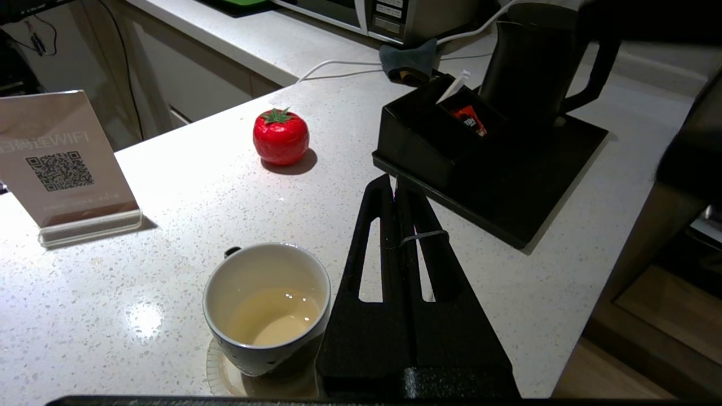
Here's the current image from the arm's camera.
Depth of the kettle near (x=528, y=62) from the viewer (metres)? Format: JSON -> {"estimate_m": 0.504}
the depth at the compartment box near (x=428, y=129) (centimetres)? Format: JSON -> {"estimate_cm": 50.1}
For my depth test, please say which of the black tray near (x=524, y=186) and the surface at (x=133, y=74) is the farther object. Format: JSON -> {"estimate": "surface at (x=133, y=74)"}
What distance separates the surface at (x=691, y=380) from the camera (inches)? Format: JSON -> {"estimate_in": 44.5}
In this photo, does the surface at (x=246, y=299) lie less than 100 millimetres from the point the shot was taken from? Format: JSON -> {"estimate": false}
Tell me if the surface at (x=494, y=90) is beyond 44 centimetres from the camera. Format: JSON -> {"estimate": true}
